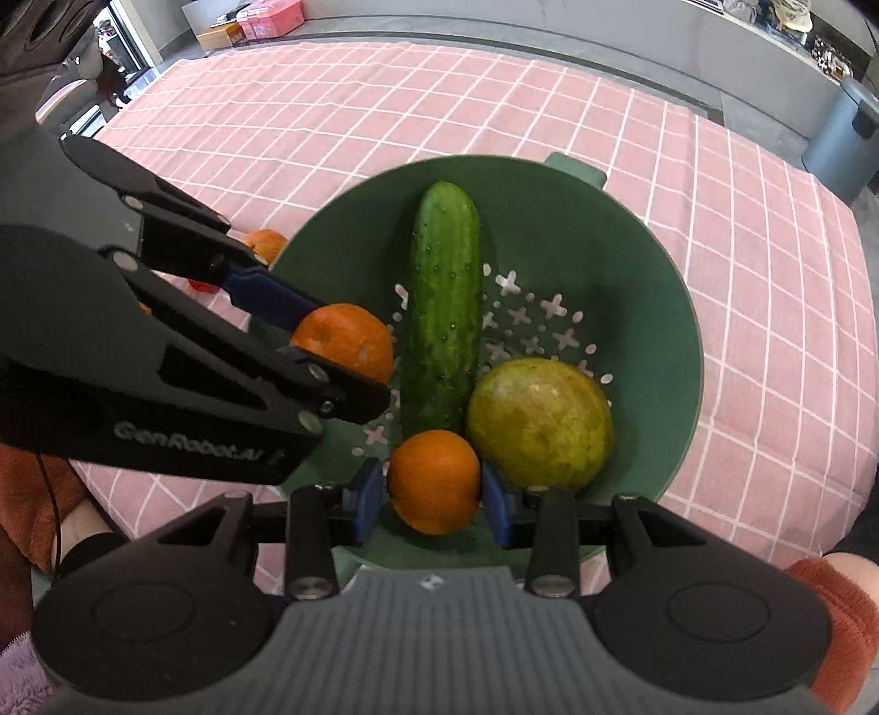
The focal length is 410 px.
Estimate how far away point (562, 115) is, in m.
0.315
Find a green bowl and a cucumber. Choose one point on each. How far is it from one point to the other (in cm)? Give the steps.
Green bowl: pixel (621, 319), depth ~ 19.4 cm
Cucumber: pixel (440, 361), depth ~ 18.8 cm
Gap across the image ~ 9.5 cm
Depth gap = 19.4 - 18.8 = 0.6 cm
Distance = sqrt(gap across the image**2 + depth gap**2) = sqrt(9.5**2 + 0.6**2) = 9.5 cm
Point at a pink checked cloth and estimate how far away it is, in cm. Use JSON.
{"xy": [263, 132], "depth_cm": 35.5}
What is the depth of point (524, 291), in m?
0.242
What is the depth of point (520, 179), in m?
0.191
